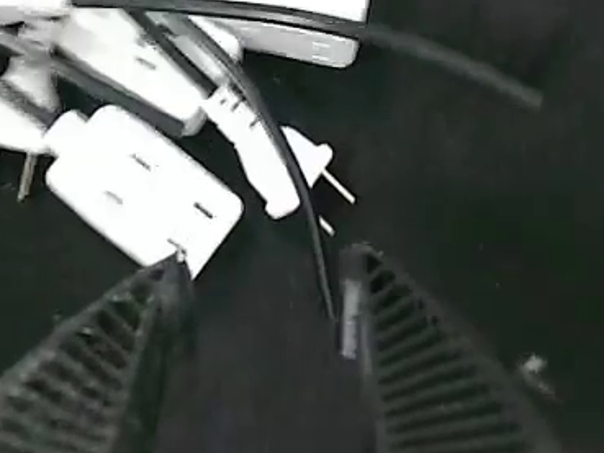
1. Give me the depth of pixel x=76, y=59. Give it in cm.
The camera is 20.5 cm from pixel x=76, y=59.
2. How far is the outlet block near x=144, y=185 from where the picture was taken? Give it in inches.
About 7.9 in.
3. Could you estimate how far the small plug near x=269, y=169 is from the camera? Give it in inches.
Estimated at 8.3 in.
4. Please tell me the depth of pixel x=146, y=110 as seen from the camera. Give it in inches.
Maybe 8.1 in.
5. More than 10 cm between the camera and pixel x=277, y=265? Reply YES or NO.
YES
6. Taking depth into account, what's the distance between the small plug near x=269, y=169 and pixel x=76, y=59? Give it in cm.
Close to 6.3 cm.
